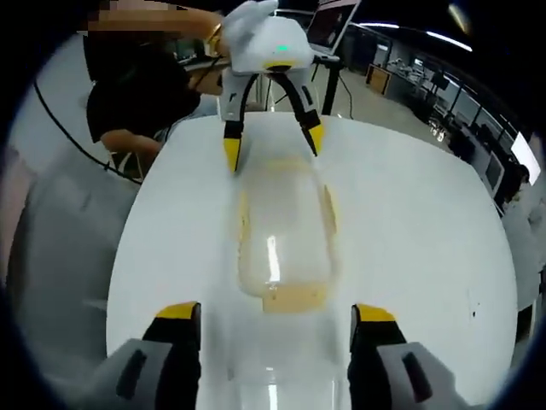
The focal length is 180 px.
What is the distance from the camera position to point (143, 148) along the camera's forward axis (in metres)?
0.472

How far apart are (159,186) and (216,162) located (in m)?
0.101

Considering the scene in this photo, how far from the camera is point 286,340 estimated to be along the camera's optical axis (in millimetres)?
145

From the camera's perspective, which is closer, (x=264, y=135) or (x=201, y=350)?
(x=201, y=350)

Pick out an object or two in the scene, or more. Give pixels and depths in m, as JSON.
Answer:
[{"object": "stand", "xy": [331, 88], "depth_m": 0.500}]

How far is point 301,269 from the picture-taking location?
185mm

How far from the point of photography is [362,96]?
2.443m

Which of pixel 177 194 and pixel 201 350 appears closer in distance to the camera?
pixel 201 350

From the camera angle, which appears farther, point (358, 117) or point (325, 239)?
point (358, 117)

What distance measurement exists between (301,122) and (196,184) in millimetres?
169

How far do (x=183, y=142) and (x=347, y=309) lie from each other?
0.388m

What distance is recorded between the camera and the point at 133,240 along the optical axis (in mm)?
192

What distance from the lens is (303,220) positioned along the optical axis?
0.708 ft

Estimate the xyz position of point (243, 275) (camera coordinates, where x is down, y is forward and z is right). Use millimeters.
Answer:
(58, 179, -32)

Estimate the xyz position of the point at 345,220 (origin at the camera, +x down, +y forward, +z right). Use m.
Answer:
(0.002, 0.219, 0.091)

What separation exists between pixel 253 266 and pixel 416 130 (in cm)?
340.9

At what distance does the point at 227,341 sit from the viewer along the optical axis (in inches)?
5.60

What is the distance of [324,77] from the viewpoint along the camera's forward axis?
2675 millimetres
